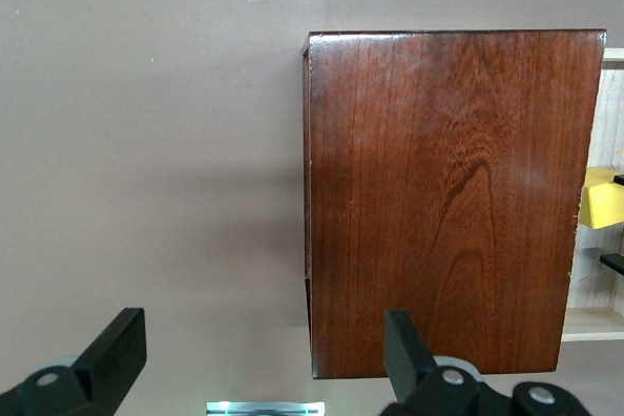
Q1. what's the forward distance to the block located at x=600, y=198 from the fingertips along the approach axis
Give it in centimetres.
A1. In the pointing direction, the distance still to close between the jaws and the block located at x=600, y=198 is 26.1 cm.

Q2. Is the block located at x=600, y=198 leftward or rightward of the gripper?
A2. From the hand's current position, the block located at x=600, y=198 is to the right.

